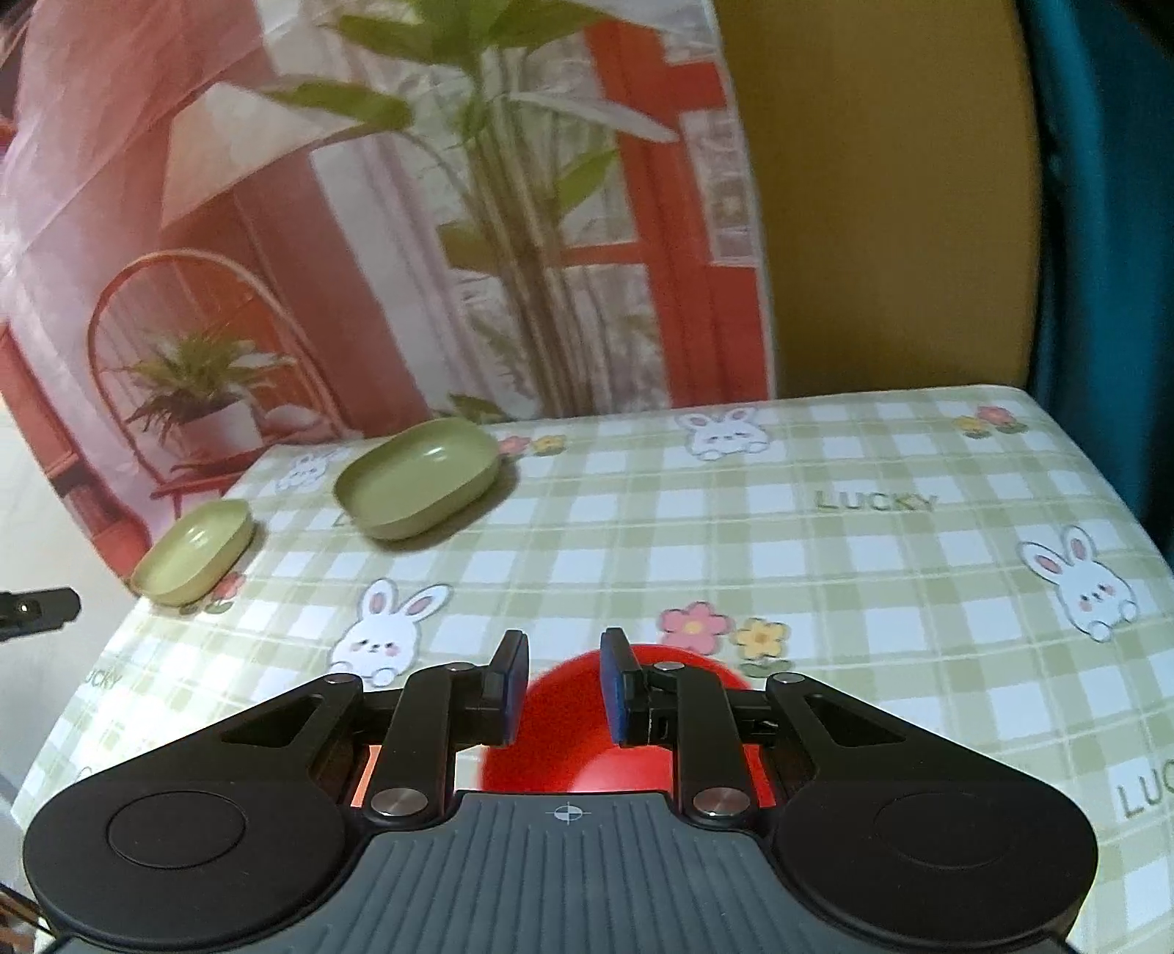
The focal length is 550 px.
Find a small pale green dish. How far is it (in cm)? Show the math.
Pixel: (434, 468)
Edges: (351, 520), (488, 434)
Size in pixels = sqrt((488 - 351)^2 + (520 - 434)^2) = 162 px
Actual size: about 14.7 cm
Depth = focal length * actual size / size in pixels = 550 * 14.7 / 162 = 49.9 cm
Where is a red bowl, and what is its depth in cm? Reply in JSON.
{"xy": [564, 750], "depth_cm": 23.6}
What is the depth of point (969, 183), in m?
0.34
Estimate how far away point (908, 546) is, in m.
0.31
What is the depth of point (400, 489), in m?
0.50
